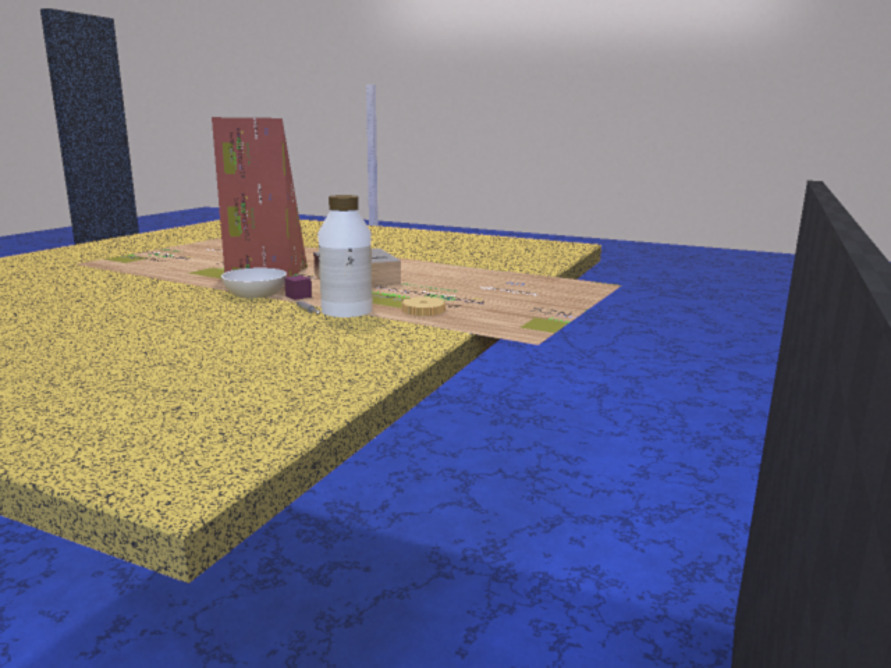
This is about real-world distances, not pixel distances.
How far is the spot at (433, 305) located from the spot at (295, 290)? 16.2 centimetres
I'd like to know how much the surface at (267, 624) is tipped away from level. 0°
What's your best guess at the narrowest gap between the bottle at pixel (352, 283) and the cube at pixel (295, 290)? 4.4 centimetres
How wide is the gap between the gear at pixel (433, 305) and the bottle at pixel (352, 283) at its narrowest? 3.1 centimetres
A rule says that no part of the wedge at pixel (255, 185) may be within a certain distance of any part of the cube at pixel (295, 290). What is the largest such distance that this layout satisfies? 9.4 centimetres
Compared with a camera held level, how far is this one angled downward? 17°
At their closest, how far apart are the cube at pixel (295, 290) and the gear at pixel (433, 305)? 11.4 centimetres
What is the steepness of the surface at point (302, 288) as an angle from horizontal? 90°
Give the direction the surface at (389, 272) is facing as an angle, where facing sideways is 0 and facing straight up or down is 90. 0°
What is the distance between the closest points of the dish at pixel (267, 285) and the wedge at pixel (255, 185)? 5.5 centimetres
